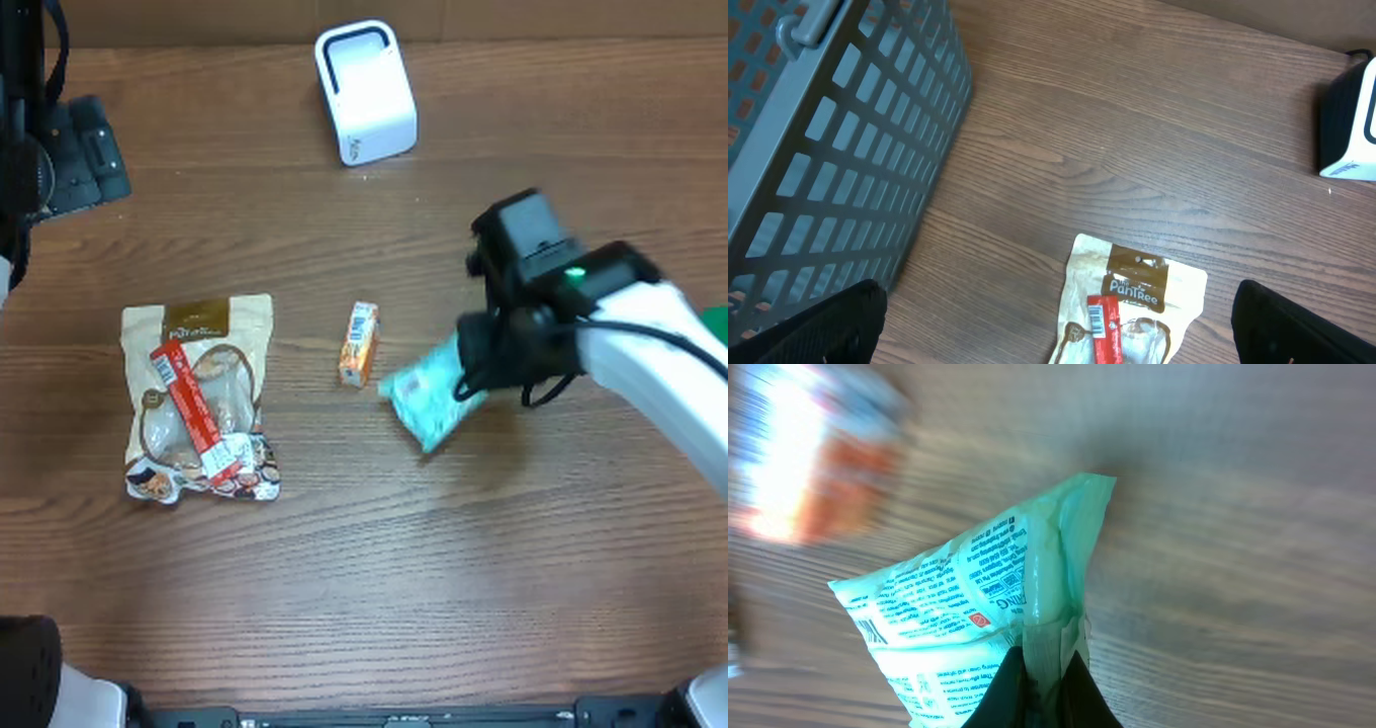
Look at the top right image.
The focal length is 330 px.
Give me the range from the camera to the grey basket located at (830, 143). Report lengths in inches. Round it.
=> About 8 in
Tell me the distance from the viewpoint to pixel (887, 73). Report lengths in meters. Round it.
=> About 0.23 m
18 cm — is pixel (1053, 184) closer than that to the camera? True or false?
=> False
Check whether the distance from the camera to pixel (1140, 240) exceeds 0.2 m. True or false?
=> True
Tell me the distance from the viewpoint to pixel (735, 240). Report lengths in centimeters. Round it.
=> About 15 cm
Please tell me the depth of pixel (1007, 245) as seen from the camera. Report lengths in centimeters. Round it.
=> About 40 cm
